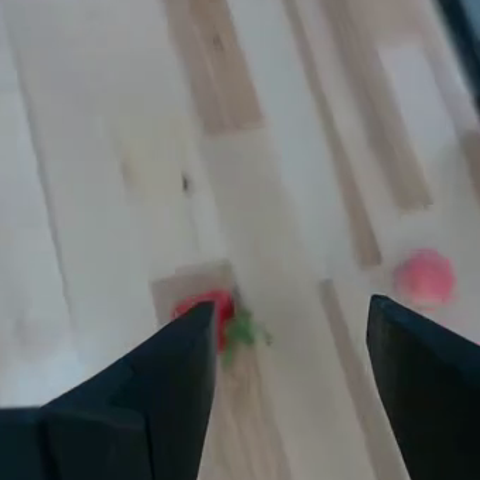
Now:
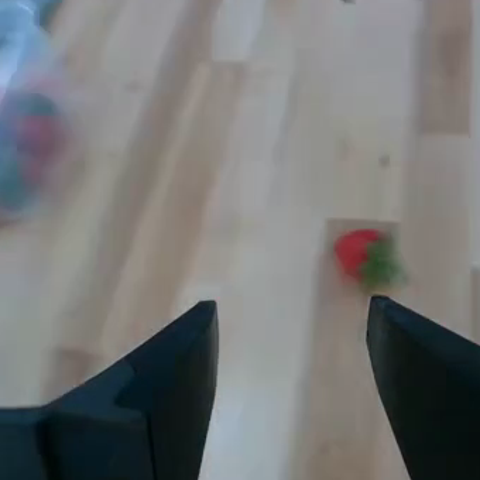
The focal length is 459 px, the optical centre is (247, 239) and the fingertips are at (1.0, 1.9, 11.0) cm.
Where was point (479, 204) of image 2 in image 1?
[298, 206]
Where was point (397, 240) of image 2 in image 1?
[237, 282]
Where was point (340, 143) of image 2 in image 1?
[125, 173]
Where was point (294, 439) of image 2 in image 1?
out of view
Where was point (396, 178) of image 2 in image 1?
[206, 203]
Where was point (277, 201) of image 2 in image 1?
[80, 277]
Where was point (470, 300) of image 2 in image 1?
[327, 318]
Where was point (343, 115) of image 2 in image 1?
[113, 132]
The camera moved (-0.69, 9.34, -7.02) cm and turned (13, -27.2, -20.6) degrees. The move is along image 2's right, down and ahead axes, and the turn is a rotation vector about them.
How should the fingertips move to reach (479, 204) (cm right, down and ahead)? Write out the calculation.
Same point in image 1: (298, 206)
Lens distortion: small
With the camera's turn undone = (298, 206) rotated by (-13, 27.2, 20.6) degrees = (540, 384)
Disparity in y = 384 - 204 = 180 px
Pixels from centre = 384 - 239 = 145 px
Depth = (focal length * move down - pixels from centre * move ahead) / disparity = (459 * 9.34 - 145 * (-7.02)) / 180 = (4287.06 - (-1017.9)) / 180 = 5304.96 / 180 = 29.5 cm
Right of the camera = (x - centre x) * depth / focal length = (479 - 247) * 29.5 / 459 = 14.9 cm
Down from the camera = (y - centre y) * depth / focal length = (204 - 239) * 29.5 / 459 = -2.2 cm
From the fingertips = (right, down, depth) - fingertips = (14.9, -2.2, 29.5) - (1.0, 1.9, 11.0) = (13.9, -4.1, 18.5) cm
Is that point where the fingertips would close? no
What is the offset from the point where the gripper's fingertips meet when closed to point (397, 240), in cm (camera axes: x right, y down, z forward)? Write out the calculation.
Same point in image 1: (237, 282)
Lens distortion: small
With the camera's turn undone = (237, 282) rotated by (-13, 27.2, 20.6) degrees = (433, 437)
Disparity in y = 437 - 240 = 197 px
Pixels from centre = 437 - 239 = 198 px
Depth = (focal length * move down - pixels from centre * move ahead) / disparity = (459 * 9.34 - 198 * (-7.02)) / 197 = (4287.06 - (-1389.96)) / 197 = 5677.02 / 197 = 28.8 cm
Right of the camera = (x - centre x) * depth / focal length = (397 - 247) * 28.8 / 459 = 9.4 cm
Down from the camera = (y - centre y) * depth / focal length = (240 - 239) * 28.8 / 459 = 0.1 cm
From the fingertips = (right, down, depth) - fingertips = (9.4, 0.1, 28.8) - (1.0, 1.9, 11.0) = (8.4, -1.8, 17.8) cm
Is that point where the fingertips would close? no
